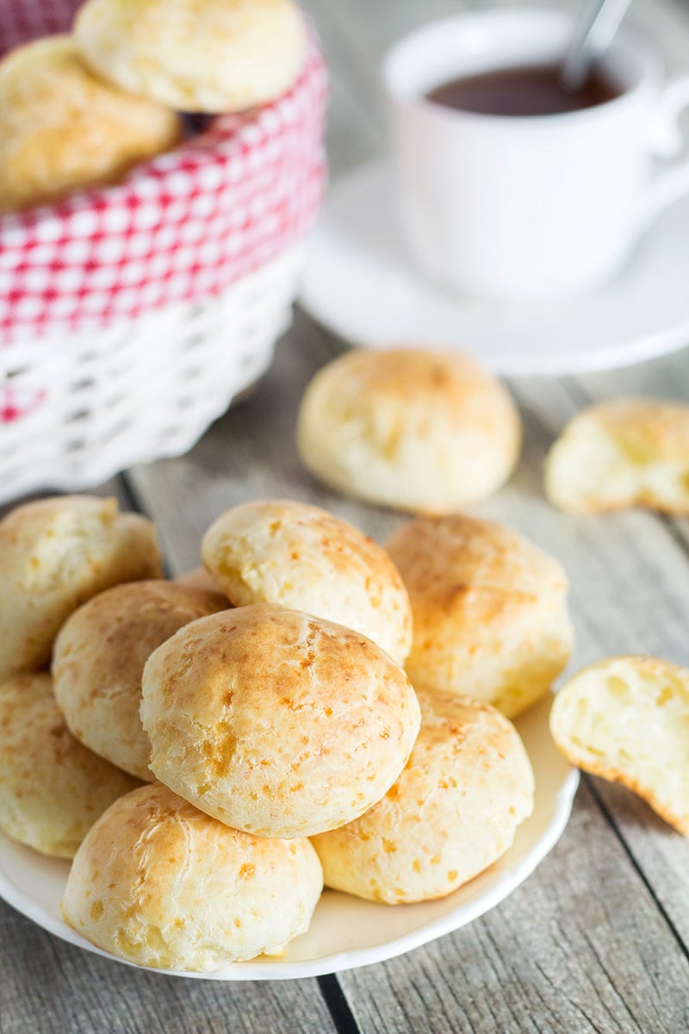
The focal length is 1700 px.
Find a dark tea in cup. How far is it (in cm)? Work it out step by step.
Pixel: (523, 92)
Edges: (425, 94), (620, 90)
Size in pixels = sqrt((620 - 425)^2 + (94 - 90)^2) = 195 px
True size: about 6.8 cm
Distance = focal length * true size / size in pixels = 1700 * 6.8 / 195 = 59.3 cm
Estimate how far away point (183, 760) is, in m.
0.362
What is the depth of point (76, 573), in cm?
42.0
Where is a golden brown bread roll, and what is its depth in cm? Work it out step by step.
Pixel: (276, 719)
Edges: (144, 694), (412, 744)
Size in pixels = sqrt((412 - 144)^2 + (744 - 694)^2) = 273 px
True size: about 5.8 cm
Distance = focal length * true size / size in pixels = 1700 * 5.8 / 273 = 36.1 cm
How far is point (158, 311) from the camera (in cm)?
49.1
